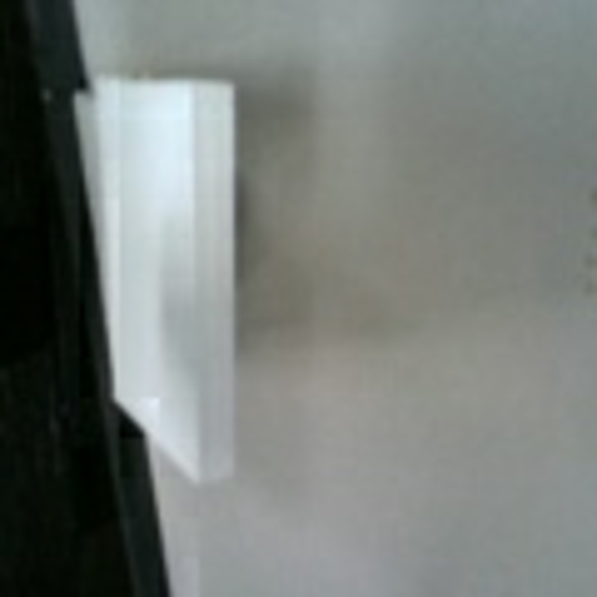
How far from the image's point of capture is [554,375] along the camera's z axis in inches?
5.79

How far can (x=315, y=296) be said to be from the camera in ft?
0.439

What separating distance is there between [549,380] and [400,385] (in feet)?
0.098

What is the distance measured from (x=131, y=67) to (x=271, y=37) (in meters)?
0.022

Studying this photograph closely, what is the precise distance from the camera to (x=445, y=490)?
15.2 centimetres

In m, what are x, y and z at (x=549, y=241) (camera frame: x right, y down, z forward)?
(0.041, -0.015, 0.138)

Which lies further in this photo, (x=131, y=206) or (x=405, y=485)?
(x=405, y=485)

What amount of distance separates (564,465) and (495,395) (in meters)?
0.023

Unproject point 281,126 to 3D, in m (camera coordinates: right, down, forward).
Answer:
(-0.007, -0.032, 0.123)

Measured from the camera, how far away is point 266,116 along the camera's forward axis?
122 mm

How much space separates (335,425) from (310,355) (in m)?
0.015

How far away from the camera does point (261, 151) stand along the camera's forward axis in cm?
12.4

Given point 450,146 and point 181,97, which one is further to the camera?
point 450,146

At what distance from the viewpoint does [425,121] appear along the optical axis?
128mm

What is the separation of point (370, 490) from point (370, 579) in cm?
2.1

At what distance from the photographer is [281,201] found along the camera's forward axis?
12.7 cm

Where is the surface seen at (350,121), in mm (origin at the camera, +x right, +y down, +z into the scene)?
(5, -33, 125)

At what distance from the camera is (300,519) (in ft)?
0.487

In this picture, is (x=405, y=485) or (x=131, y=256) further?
(x=405, y=485)

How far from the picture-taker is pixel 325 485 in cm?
14.7

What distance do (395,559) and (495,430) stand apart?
3.4 centimetres
